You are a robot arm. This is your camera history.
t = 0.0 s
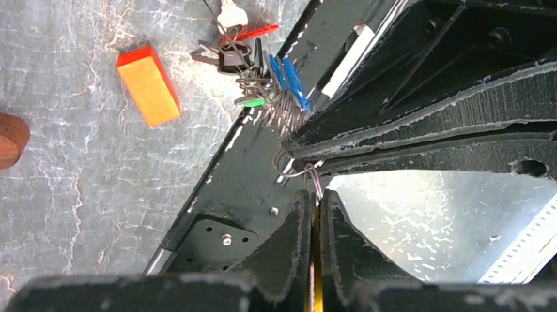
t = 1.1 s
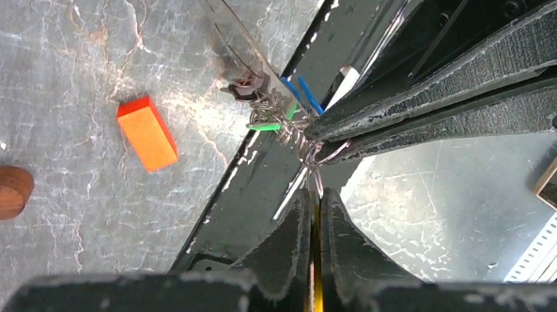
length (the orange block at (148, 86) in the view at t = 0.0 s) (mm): 55
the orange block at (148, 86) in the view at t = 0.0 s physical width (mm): 28
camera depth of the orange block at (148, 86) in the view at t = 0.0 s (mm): 285
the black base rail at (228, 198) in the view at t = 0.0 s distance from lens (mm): 384
